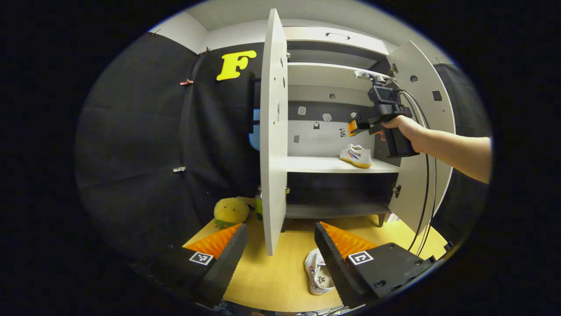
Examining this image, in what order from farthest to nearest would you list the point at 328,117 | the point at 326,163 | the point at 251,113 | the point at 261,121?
the point at 251,113
the point at 328,117
the point at 326,163
the point at 261,121

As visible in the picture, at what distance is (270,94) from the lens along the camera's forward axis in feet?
0.660

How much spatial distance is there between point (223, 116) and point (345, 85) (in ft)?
2.507

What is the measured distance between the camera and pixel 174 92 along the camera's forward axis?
648 millimetres

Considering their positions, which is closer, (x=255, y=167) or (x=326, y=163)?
(x=326, y=163)

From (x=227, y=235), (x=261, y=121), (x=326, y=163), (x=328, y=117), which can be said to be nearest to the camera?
(x=227, y=235)

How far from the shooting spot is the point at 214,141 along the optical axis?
2.780 ft

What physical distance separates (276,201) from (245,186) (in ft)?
2.095

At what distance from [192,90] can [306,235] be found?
126.7 centimetres

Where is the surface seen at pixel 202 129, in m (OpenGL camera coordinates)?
(-0.535, 0.235, -0.838)

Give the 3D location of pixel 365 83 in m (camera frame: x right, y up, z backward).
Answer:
(0.418, 0.425, -0.496)

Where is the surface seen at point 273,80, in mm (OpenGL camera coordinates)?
(-12, 158, -213)

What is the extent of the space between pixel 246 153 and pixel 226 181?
0.258 meters

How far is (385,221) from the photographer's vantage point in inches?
19.18

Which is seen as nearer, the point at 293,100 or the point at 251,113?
the point at 293,100

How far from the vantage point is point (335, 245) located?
0.090 metres

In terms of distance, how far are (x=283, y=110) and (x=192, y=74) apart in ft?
3.441

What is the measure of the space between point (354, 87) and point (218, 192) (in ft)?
3.785

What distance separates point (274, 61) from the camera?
0.208 meters

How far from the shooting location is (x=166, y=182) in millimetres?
646

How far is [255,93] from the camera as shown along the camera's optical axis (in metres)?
0.781

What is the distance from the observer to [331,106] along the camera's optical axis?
66.3cm

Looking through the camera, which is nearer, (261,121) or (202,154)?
(261,121)
